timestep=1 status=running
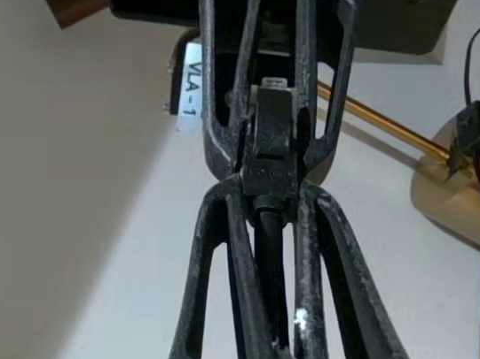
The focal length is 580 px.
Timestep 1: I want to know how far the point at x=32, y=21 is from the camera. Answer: 531 mm
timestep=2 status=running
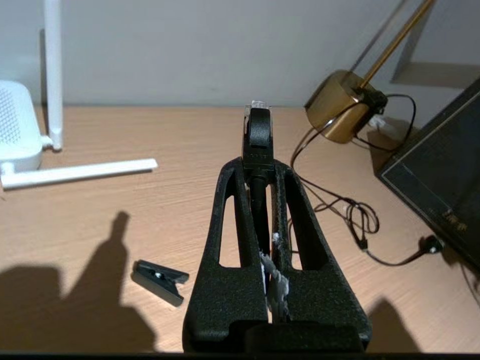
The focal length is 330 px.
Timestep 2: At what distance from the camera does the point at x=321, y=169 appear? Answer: 566 mm
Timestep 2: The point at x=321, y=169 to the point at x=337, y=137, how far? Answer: 118 mm
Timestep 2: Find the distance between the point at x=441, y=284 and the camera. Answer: 499 mm
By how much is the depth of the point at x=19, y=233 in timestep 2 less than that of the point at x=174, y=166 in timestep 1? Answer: 203 mm
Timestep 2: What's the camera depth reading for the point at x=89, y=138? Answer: 419 mm
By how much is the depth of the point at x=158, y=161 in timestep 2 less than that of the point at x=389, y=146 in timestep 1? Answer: 212 mm
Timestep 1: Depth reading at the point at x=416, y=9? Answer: 185 mm
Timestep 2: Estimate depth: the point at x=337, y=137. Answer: 649 mm
